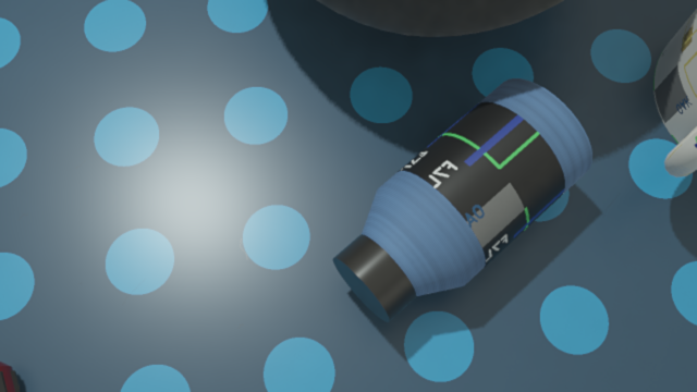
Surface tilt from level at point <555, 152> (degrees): 31
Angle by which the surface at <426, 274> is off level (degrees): 53
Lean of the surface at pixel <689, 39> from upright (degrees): 1
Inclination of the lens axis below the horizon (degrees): 71
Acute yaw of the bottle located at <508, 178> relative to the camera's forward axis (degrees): 44
